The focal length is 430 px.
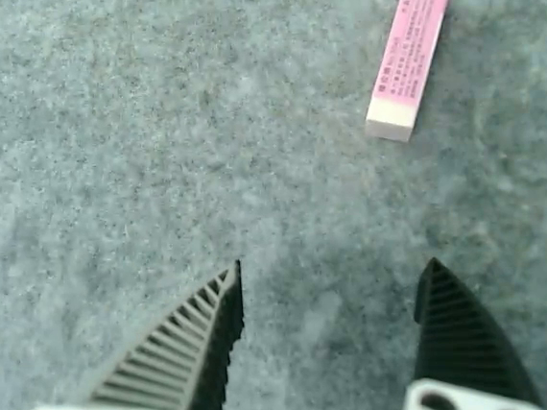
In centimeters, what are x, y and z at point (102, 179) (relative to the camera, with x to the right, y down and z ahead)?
(-6.4, -1.0, 16.5)

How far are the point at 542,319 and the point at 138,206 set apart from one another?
0.451ft

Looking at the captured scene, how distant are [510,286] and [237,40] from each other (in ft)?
0.41

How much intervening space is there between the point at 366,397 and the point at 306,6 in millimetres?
137

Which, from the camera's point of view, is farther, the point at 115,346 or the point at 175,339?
the point at 115,346

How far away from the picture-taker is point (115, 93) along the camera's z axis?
0.17m

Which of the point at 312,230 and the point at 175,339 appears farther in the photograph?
the point at 312,230

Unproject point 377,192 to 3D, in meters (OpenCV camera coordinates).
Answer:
(0.034, -0.004, 0.142)

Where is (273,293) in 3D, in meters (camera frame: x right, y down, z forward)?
(0.000, 0.029, 0.143)

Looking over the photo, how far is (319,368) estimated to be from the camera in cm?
13.6

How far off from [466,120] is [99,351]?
147 mm

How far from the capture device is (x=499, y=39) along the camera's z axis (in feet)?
0.47

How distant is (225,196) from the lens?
0.15 m

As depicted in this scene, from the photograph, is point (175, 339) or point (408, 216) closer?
point (175, 339)

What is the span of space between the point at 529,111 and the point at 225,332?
4.58 inches

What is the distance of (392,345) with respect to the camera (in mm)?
134

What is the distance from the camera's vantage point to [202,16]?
170mm

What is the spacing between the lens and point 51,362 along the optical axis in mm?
154

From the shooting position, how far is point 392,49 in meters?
0.14

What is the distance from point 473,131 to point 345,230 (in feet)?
0.17

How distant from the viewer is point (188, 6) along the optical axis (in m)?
0.17
